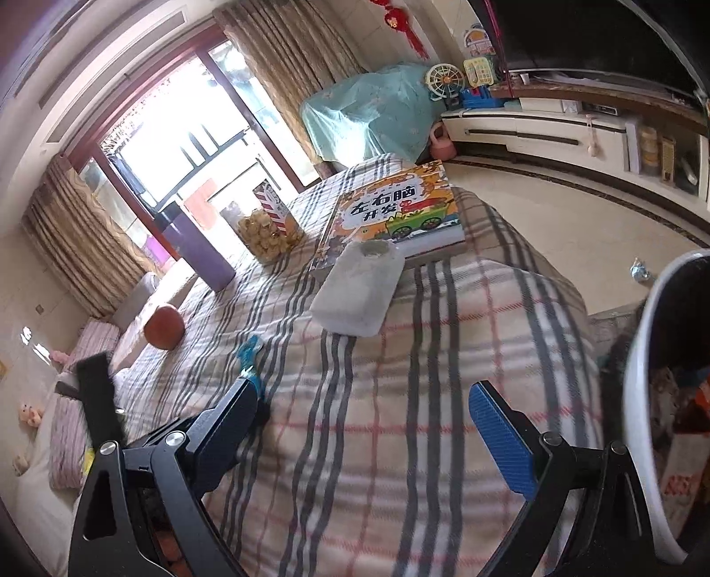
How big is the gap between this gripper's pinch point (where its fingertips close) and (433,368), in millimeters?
52

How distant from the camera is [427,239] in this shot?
227 millimetres

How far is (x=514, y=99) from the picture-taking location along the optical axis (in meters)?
0.922

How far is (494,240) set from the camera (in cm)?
21.5

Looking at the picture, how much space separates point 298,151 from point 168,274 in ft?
5.144

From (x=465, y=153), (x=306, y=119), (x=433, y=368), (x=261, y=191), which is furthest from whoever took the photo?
(x=306, y=119)

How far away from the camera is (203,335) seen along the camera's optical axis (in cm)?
39.0

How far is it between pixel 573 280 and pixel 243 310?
872mm

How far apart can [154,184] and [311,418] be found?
408.0 centimetres

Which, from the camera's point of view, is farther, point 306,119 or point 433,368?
point 306,119

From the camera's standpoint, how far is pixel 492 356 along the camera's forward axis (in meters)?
0.140

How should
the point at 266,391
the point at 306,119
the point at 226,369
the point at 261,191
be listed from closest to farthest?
the point at 266,391 → the point at 226,369 → the point at 261,191 → the point at 306,119

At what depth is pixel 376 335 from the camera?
0.201 m

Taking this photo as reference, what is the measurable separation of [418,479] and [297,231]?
39.1 cm

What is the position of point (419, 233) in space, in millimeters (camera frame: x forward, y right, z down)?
(231, 51, -62)

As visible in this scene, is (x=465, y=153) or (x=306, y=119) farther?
(x=306, y=119)

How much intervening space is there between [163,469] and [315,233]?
0.397 metres

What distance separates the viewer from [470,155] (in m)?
1.443

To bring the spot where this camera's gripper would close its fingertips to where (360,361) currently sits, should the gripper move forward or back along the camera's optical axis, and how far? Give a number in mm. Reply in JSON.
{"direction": "forward", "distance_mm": 64}

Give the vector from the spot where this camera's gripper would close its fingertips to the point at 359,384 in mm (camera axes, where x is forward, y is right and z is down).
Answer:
(52, -2, 17)

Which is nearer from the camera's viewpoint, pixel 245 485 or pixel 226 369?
pixel 245 485

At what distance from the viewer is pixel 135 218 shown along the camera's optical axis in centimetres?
196.8

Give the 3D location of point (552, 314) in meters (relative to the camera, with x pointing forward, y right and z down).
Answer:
(0.137, 0.116, 0.006)

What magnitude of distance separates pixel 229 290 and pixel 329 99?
1.975m

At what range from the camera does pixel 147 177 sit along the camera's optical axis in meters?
2.515

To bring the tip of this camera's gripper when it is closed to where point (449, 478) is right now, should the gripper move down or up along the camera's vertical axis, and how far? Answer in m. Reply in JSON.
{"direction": "down", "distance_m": 0.052}

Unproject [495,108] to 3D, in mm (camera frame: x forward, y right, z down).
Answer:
(1035, 709, -1032)
